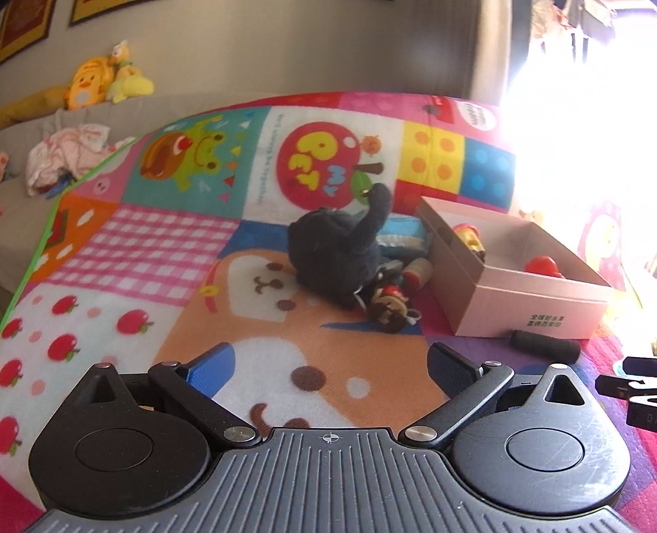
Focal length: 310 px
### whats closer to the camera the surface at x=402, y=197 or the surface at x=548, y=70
surface at x=402, y=197

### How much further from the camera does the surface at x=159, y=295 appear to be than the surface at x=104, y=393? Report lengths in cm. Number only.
16.9

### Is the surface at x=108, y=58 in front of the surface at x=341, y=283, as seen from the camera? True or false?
false

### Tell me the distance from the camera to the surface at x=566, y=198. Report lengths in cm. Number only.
42.7

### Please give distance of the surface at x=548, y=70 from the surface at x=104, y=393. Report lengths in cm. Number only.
233.8

